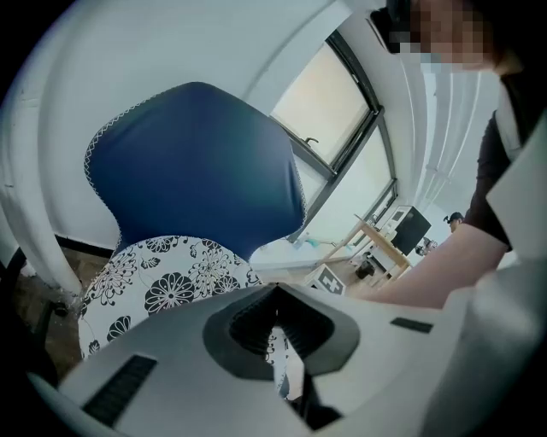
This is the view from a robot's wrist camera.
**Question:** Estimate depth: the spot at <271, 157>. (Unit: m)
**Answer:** 0.28 m

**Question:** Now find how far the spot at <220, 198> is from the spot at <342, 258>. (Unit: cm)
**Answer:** 253 cm

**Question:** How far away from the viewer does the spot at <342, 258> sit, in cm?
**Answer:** 221 cm

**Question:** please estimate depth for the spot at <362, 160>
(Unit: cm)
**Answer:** 121 cm

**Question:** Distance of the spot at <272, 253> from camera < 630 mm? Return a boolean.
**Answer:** false

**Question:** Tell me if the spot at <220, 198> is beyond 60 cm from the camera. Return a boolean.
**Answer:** false

